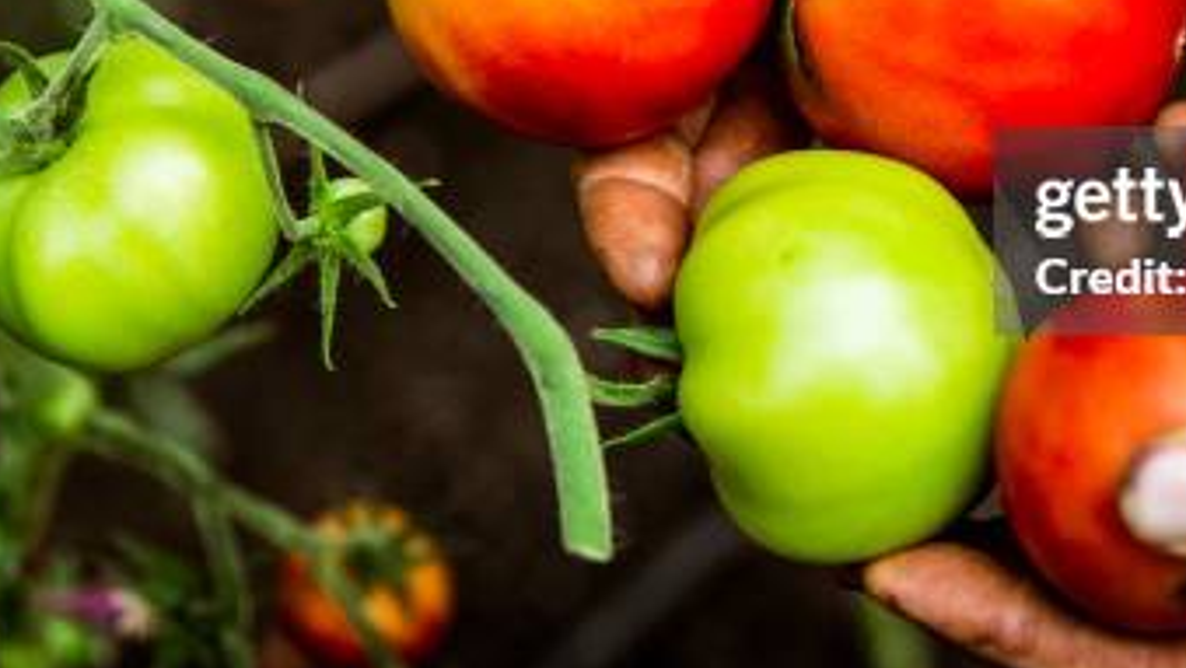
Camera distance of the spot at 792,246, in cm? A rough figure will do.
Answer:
53 cm
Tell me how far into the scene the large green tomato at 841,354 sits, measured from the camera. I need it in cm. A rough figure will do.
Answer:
52 cm
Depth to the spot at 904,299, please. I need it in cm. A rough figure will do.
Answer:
53 cm
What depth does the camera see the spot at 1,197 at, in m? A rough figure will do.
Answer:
0.52 m
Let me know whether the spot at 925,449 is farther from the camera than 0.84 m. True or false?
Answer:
false
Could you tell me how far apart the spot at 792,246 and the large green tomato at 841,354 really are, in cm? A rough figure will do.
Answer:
2 cm
